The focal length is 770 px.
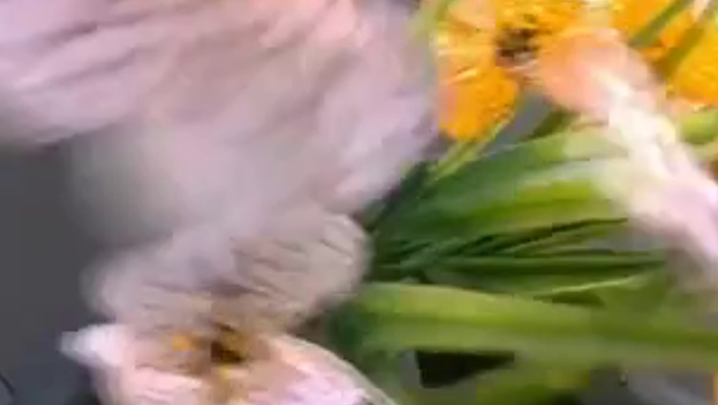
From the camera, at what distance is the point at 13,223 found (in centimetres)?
34.7

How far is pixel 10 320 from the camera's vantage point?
0.336 metres

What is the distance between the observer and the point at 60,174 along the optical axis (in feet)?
1.176

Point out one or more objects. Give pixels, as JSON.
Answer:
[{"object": "blossom heads", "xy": [235, 100]}]

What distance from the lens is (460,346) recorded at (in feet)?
0.314

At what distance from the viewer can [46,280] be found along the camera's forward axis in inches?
13.56

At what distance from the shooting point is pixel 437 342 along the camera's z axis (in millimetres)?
102

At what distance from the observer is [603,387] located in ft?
0.255

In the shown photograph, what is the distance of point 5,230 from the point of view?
345 mm
